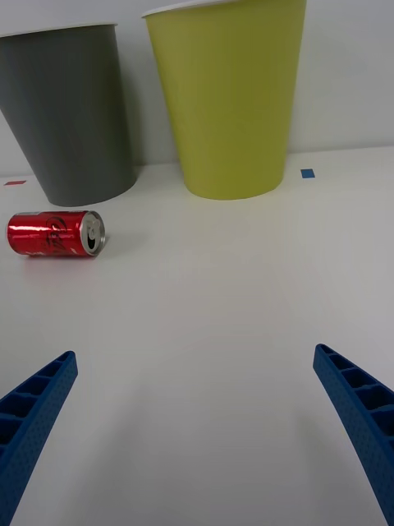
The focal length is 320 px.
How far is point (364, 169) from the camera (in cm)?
49.8
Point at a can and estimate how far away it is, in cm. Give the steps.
Location: (56, 233)
Opposite edges: (56, 211), (56, 256)
Size in pixels = 256 - 211 = 45 px
Physical size ≈ 5.3 cm
Depth = focal length × physical size / size in pixels = 320 × 5.3 / 45 = 37.7 cm
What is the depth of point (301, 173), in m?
0.512
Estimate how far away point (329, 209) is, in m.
0.412
